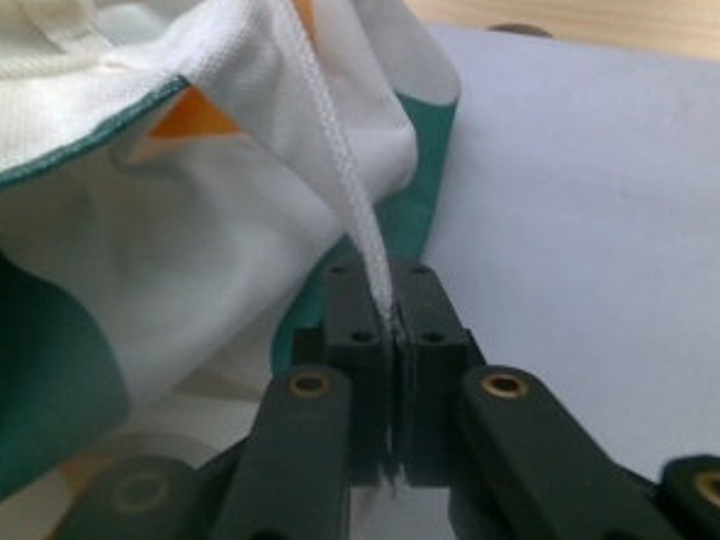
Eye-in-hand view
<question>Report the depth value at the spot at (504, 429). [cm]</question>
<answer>6.2 centimeters</answer>
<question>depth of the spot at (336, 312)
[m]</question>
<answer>0.085 meters</answer>
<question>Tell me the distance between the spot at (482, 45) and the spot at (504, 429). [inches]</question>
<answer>9.8 inches</answer>
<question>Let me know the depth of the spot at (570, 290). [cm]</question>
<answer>18.7 centimeters</answer>
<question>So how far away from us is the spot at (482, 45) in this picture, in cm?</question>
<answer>26.9 centimeters</answer>
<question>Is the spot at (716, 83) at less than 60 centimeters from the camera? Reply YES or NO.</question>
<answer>YES</answer>
